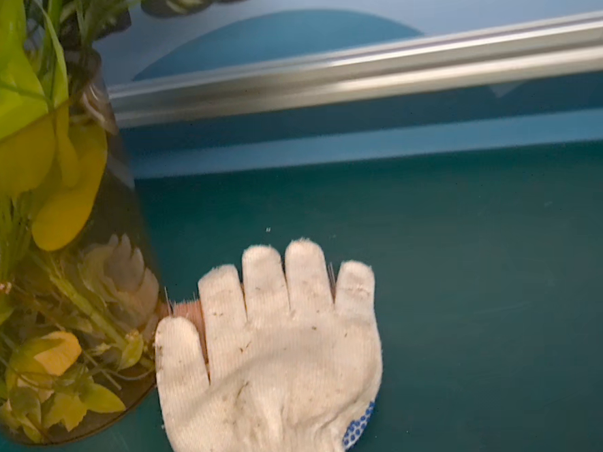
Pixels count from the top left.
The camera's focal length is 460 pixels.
Work out how far pixel (590, 41) is from the camera's viewpoint. Reply in plain English.

It's 15.1 in away.

Estimate how far from the lens pixel (52, 398) is. Reply in plain English.

Maybe 9.1 in.

how far away is pixel (375, 138) from the camera in this shot
Reply in plain English.

Approximately 17.9 in.

How far off is pixel (90, 269) from whoever took this picture? Reply in plain English.

Estimated at 8.9 in.

Work out how far pixel (280, 436) is from the camera's viewpoint. Reply in plain English.

Its depth is about 8.5 in.

the depth at pixel (153, 410)? Reply in plain English.

About 9.9 in.

the depth at pixel (296, 144)? Reply in plain English.

About 18.2 in.

